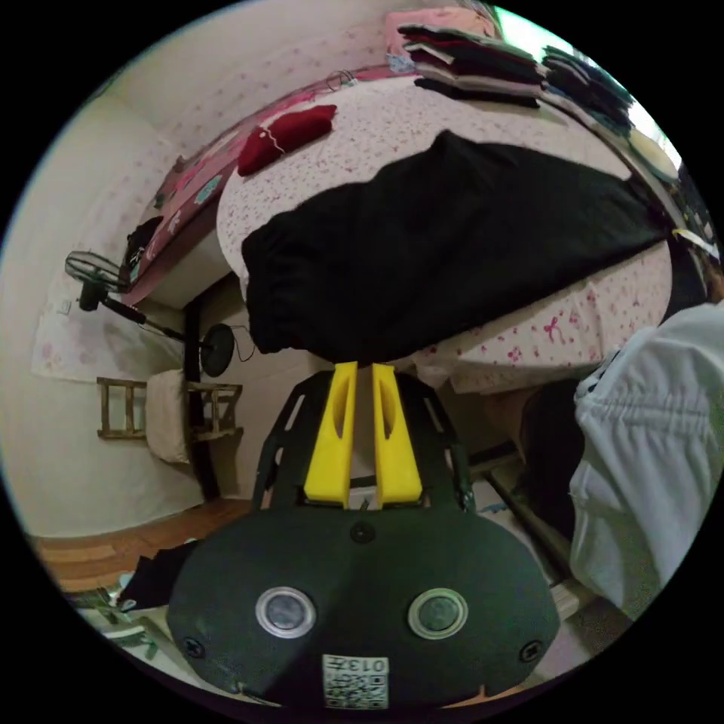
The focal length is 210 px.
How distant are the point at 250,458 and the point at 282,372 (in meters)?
0.638

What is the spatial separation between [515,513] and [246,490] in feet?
5.170

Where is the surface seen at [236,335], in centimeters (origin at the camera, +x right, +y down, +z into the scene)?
(-92.0, -23.3, 133.1)

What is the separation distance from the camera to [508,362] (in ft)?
0.664

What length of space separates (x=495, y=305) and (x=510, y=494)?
521 millimetres

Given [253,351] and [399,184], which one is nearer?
[399,184]

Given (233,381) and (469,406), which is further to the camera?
(233,381)

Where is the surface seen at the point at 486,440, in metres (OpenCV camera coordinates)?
(0.560, 0.331, 0.870)

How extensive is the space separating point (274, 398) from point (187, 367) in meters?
0.886

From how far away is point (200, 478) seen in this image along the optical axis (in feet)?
3.945

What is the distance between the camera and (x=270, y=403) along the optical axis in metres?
1.202

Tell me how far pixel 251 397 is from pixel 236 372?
0.227 meters

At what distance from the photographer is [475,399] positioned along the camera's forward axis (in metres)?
0.902

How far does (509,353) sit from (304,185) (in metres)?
0.485

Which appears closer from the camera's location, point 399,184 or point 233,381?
point 399,184

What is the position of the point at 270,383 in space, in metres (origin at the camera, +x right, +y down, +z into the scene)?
(-0.586, 0.087, 1.216)

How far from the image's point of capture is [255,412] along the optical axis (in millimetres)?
1232

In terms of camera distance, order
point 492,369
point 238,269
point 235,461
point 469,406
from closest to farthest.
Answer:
point 492,369 → point 238,269 → point 469,406 → point 235,461

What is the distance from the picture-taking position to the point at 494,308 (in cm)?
19.4

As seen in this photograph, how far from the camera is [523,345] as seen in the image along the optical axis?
0.200 metres

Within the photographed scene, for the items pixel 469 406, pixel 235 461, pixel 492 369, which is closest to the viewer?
pixel 492 369

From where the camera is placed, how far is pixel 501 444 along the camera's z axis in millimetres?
823

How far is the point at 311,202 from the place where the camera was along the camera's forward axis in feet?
0.822
